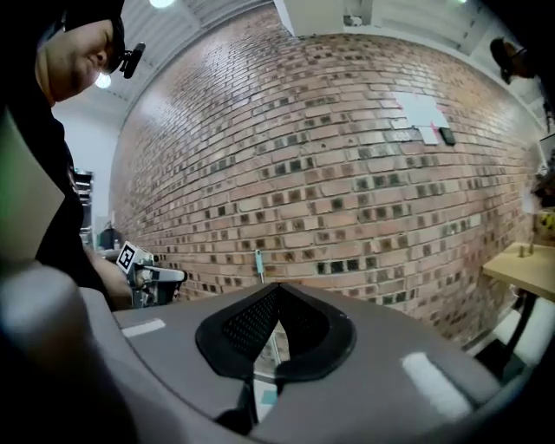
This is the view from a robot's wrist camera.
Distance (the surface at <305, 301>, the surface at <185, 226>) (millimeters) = 890
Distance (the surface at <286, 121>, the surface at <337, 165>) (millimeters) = 313
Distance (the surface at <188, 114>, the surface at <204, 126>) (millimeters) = 320
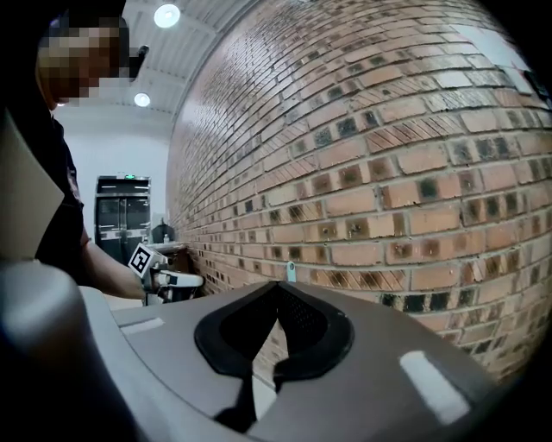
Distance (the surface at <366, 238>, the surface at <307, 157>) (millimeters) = 253
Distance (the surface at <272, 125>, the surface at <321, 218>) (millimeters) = 371
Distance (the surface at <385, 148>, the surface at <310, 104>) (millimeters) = 251
